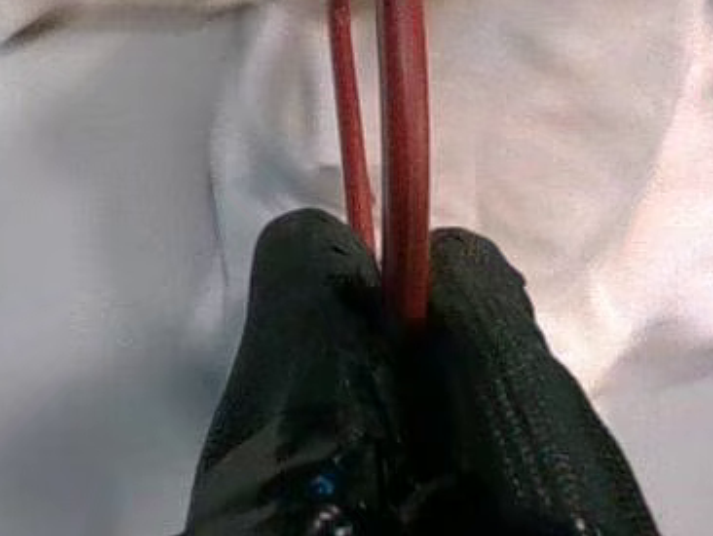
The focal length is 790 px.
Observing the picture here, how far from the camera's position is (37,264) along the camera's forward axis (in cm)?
16.9

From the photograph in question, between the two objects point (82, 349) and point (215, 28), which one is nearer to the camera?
point (82, 349)

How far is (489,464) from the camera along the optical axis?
6.3cm

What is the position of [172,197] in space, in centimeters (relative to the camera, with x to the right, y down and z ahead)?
(-4.7, -1.8, 19.9)

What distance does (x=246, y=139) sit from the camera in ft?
0.732

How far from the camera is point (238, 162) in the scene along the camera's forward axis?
0.217 meters

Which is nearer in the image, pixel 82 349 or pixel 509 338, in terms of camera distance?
pixel 509 338

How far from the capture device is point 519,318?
76 mm

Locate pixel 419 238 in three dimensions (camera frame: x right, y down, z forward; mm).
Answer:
(6, -3, 77)

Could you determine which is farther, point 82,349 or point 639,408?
point 639,408

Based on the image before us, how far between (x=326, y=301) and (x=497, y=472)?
0.069 ft

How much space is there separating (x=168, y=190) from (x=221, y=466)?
145 mm

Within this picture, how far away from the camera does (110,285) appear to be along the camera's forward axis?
0.176m

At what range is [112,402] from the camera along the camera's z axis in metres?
0.163

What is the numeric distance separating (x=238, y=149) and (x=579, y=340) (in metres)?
0.121

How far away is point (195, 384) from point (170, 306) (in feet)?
0.064

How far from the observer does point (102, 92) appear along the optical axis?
202mm
